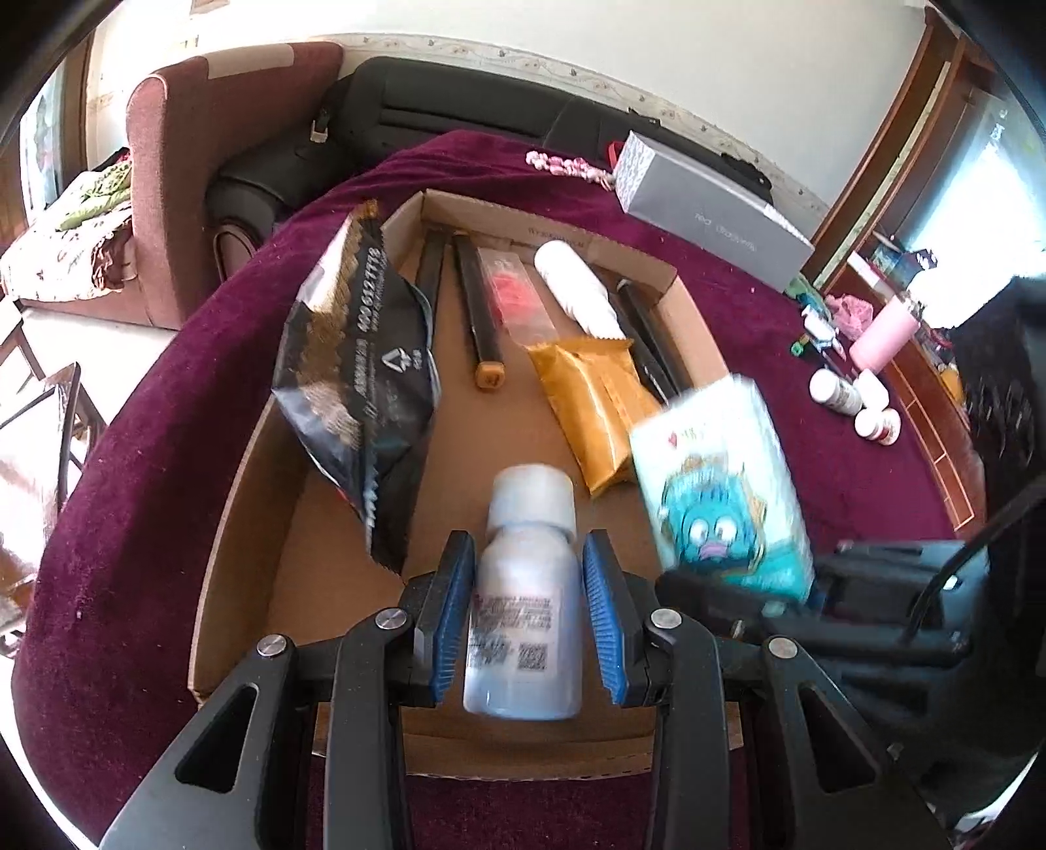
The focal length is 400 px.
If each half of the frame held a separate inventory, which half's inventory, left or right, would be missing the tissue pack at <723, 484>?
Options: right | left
left
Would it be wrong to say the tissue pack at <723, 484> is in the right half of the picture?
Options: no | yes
no
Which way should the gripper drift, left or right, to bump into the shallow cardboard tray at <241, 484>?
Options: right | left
left
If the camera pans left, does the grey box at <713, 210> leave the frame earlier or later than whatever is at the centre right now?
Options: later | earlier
earlier
